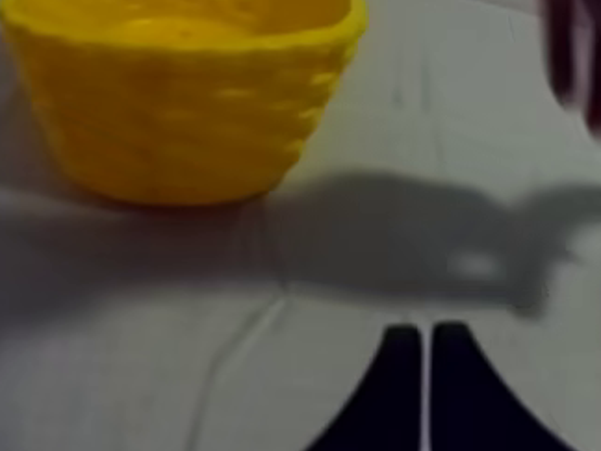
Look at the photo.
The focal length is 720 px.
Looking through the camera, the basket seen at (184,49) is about 30 cm away.
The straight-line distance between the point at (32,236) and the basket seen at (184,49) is 14 cm.
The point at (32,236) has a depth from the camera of 36 cm.
